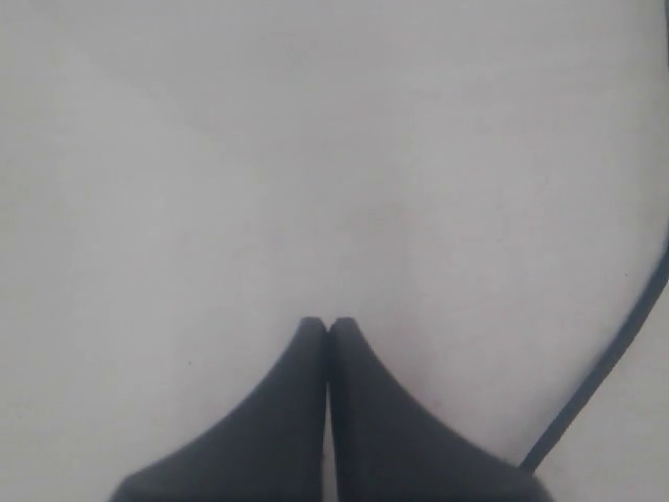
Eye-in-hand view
Pick the farther one: the point at (271, 17) or the point at (516, 337). Reply in plain English.
The point at (271, 17), it's more distant.

Can you tell if the point at (579, 172) is more than 700 millimeters away from the camera? (Y/N)
N

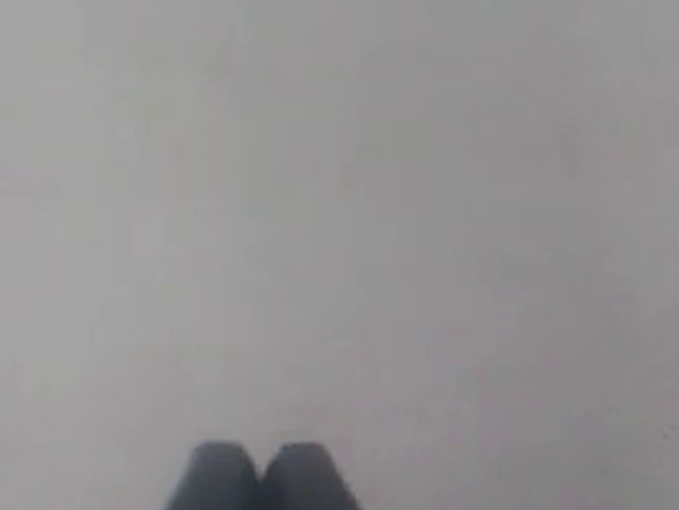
Can you tell if the point at (566, 385) is more than 340 millimeters away from the camera? (Y/N)
N

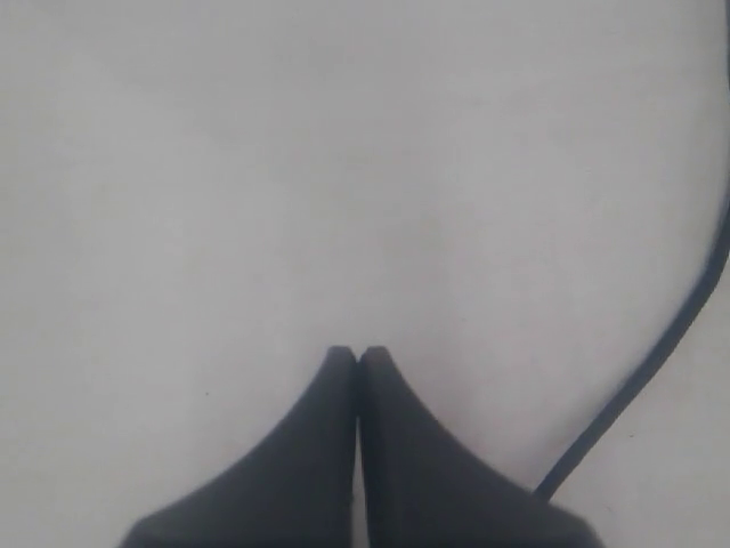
Can you tell if the point at (180, 307) is more than 510 millimeters away from the camera? (Y/N)
N

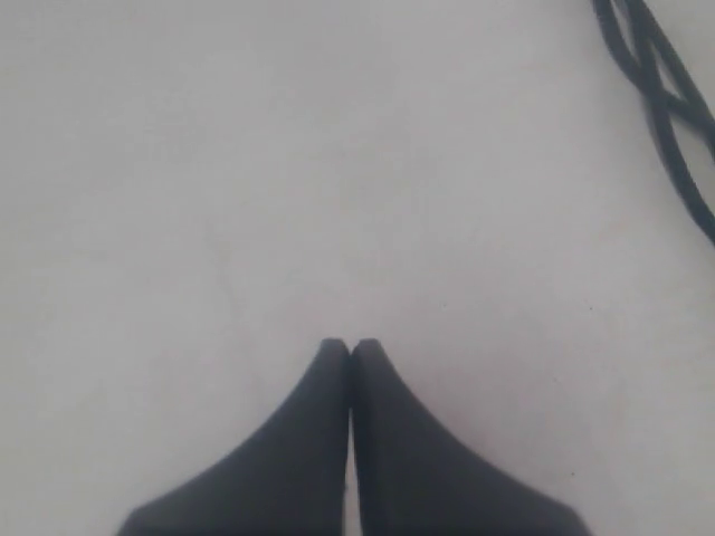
Can you tell if the point at (531, 367) is more than 500 millimeters away from the camera? (Y/N)
N

